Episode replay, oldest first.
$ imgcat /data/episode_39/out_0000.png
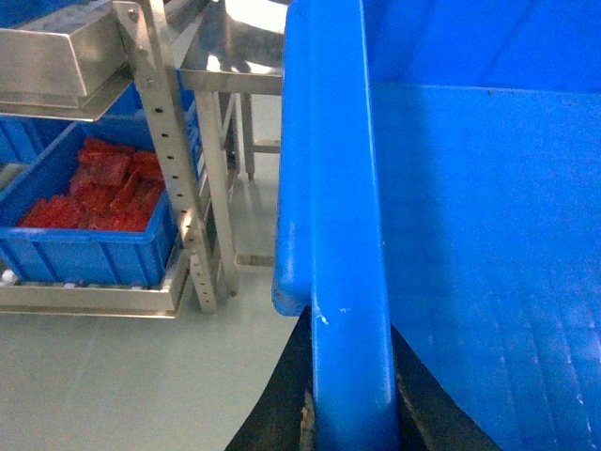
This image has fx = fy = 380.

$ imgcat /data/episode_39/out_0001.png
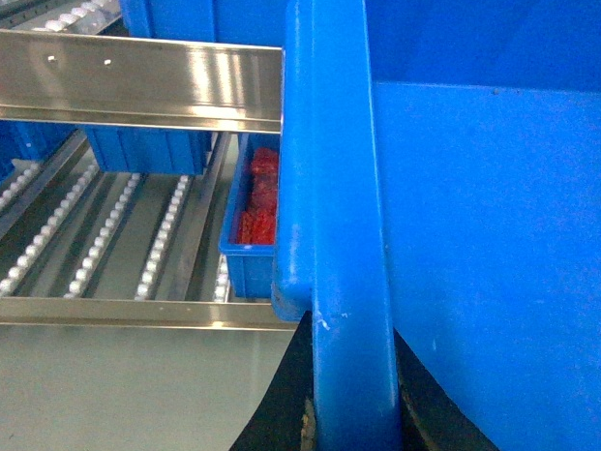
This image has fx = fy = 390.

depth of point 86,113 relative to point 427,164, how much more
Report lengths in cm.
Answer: 23.4
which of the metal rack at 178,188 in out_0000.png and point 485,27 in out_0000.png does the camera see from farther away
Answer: metal rack at 178,188 in out_0000.png
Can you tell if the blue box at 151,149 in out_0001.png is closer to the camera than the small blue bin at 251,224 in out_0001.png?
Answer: No
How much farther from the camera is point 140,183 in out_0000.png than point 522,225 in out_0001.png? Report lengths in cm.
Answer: 74.8
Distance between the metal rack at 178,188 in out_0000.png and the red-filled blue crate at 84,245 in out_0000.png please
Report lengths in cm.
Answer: 23.1
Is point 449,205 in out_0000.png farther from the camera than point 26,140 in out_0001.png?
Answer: No
